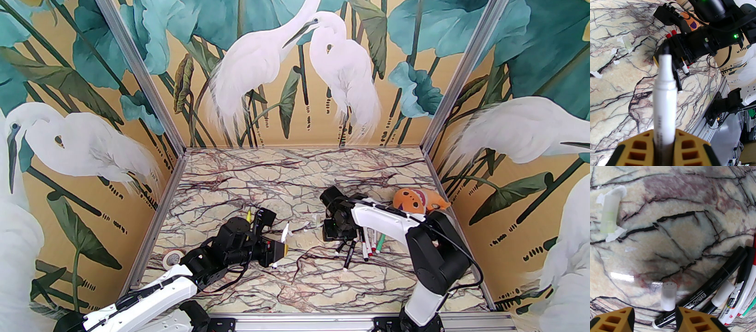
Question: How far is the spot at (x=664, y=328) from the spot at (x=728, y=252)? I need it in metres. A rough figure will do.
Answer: 0.14 m

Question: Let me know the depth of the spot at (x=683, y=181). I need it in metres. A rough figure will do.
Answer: 0.09 m

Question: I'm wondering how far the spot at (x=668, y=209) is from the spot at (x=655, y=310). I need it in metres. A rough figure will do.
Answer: 0.12 m

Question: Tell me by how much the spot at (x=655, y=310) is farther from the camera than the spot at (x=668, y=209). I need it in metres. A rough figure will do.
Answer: 0.03 m

